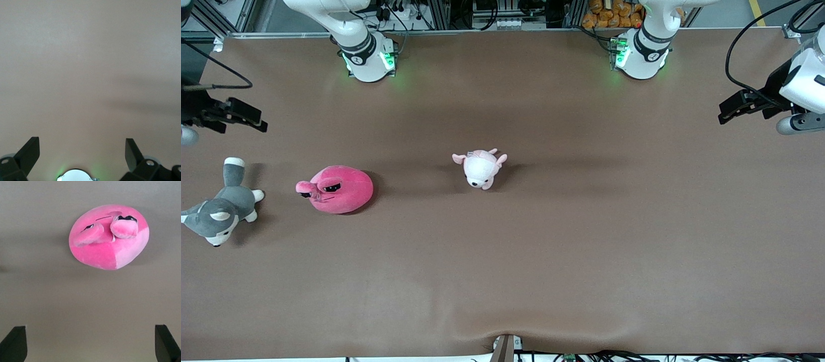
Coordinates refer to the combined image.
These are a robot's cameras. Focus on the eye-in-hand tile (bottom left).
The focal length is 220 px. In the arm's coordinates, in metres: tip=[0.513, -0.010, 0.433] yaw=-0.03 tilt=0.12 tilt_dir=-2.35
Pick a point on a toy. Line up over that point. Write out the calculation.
Toy: at (110, 236)
Going straight down, the gripper lands at: (110, 250)
Gap right in the image ~ 0.000 m
Gap up in the image ~ 0.030 m
Image right, in the arm's axes = (cos(yaw), sin(yaw)) = (cos(-0.03), sin(-0.03)) = (1.000, -0.030)
Image up, in the arm's axes = (-sin(yaw), cos(yaw)) = (0.030, 1.000)
Move = gap right * image right + gap up * image up = 0.000 * (1.000, -0.030) + 0.030 * (0.030, 1.000) = (0.001, 0.030) m
New position = tip + move = (0.513, -0.010) + (0.001, 0.030) = (0.514, 0.020) m
Distance to move = sqrt(0.001**2 + 0.030**2) = 0.030 m
Lined up before the move (within 0.02 m)? 0.030 >= 0.02, so no
